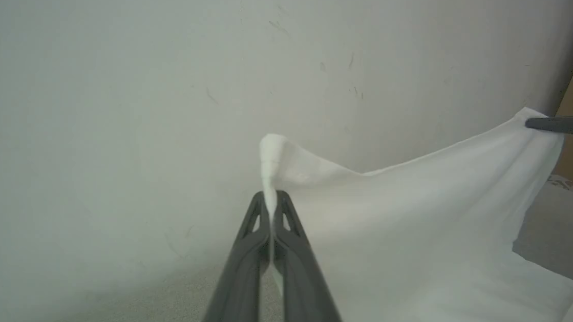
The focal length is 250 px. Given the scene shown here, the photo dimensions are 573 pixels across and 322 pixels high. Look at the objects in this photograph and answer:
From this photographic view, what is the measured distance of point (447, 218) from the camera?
0.243 metres

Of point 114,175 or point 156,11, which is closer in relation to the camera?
point 156,11

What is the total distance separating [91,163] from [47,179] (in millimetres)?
59

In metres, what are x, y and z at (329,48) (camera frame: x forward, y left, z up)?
(0.414, -0.070, 0.184)

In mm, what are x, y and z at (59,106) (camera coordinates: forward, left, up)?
(296, 282, 68)

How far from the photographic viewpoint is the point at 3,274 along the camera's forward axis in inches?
13.50

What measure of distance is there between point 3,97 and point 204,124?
0.771ft

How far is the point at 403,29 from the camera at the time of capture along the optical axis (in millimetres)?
459

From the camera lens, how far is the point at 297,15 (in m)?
0.373

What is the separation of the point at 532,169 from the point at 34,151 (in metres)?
0.610

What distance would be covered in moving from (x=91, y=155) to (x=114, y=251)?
0.570ft

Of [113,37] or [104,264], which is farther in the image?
[104,264]

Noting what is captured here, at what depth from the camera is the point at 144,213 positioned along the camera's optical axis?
0.397m

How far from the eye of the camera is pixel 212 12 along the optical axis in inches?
12.84

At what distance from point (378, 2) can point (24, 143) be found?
0.554 m

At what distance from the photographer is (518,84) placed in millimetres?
695

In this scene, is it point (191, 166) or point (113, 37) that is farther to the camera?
point (191, 166)

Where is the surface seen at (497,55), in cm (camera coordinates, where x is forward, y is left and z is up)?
(60.3, -51.5, 25.7)

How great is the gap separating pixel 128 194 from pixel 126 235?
0.079 meters

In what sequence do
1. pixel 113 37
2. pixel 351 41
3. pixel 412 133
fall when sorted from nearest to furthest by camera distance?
pixel 113 37 < pixel 351 41 < pixel 412 133

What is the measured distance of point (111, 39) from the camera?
29.3 cm

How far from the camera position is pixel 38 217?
334mm

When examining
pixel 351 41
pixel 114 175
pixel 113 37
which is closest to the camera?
pixel 113 37
